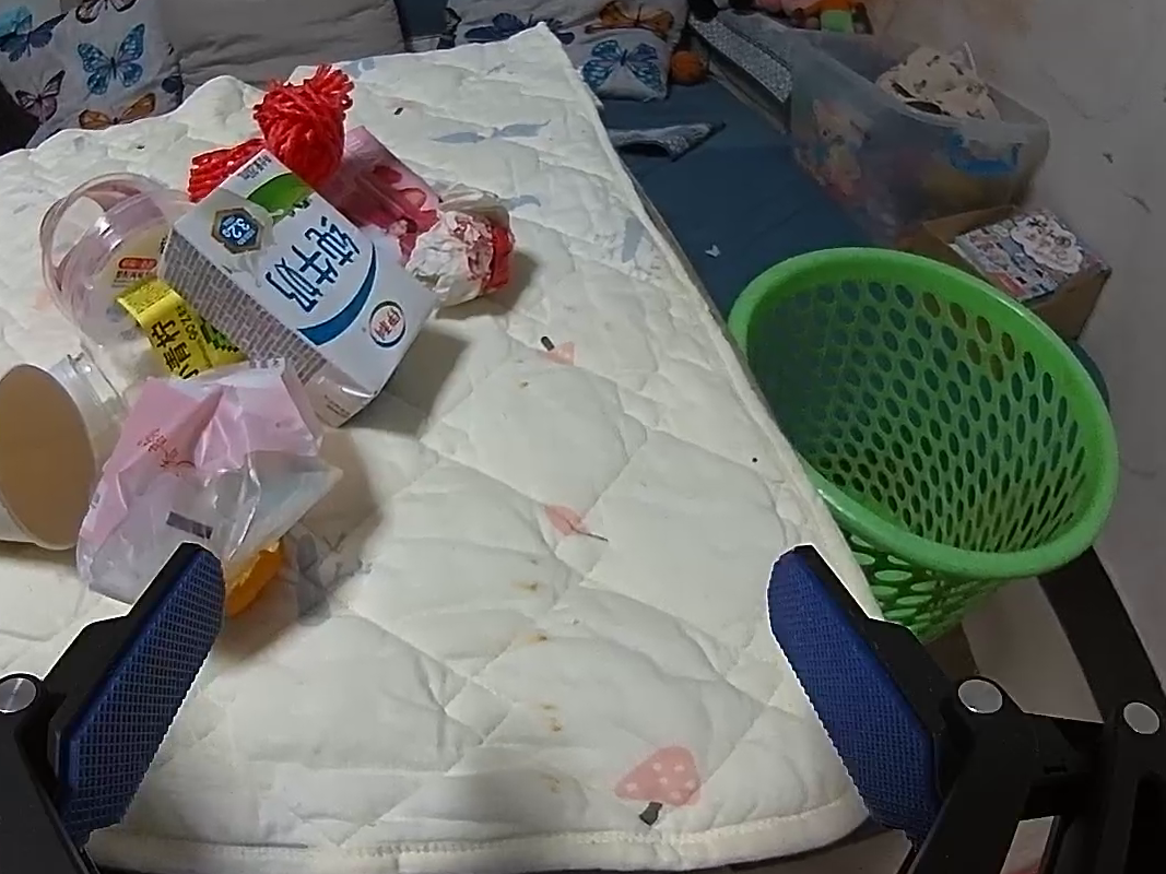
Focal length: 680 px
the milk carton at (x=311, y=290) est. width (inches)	3
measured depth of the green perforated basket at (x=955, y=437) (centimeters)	45
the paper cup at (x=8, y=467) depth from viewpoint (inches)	8
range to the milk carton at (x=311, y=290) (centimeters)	26
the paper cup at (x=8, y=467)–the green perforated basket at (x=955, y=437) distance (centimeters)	60
